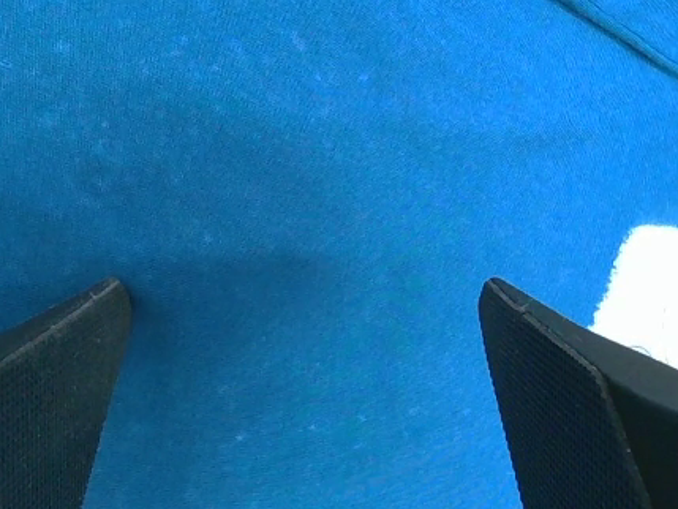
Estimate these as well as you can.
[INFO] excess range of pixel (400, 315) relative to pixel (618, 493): 0.111 meters
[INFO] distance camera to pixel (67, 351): 0.115 meters
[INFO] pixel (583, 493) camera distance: 0.093 meters
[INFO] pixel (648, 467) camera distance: 0.074 meters
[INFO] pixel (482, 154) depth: 0.197 meters
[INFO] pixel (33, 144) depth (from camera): 0.137 meters
